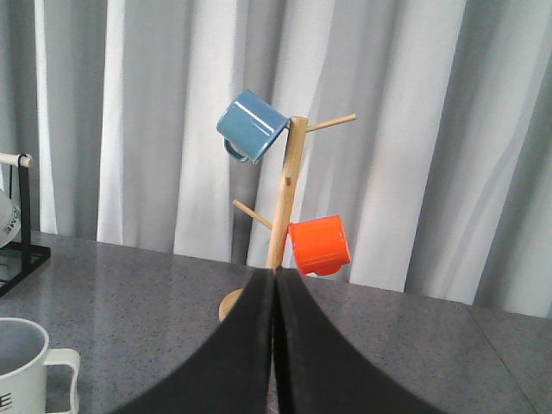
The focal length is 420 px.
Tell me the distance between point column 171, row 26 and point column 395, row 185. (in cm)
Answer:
Best guess: 43.2 cm.
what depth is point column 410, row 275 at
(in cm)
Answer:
75.2 cm, roughly.
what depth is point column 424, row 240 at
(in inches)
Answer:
Its depth is about 28.7 in.
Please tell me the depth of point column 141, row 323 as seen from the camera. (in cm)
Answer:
The depth is 55.5 cm.
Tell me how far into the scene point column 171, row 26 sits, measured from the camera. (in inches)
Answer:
Maybe 26.3 in.
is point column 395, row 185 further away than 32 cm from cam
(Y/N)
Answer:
Y
